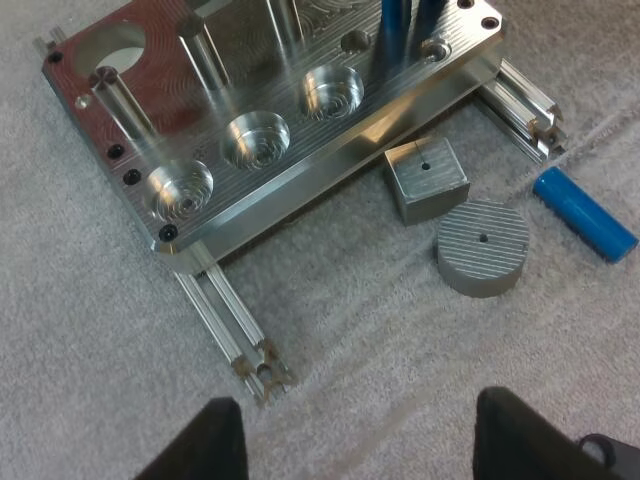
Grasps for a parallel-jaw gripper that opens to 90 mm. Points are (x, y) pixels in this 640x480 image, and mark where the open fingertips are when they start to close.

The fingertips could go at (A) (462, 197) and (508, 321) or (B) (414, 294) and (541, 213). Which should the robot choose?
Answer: B

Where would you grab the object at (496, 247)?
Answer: [[418, 244], [542, 266]]

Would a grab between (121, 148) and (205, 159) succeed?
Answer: No

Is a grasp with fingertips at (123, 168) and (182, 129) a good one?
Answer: No

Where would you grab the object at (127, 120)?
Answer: [[97, 130], [155, 93]]

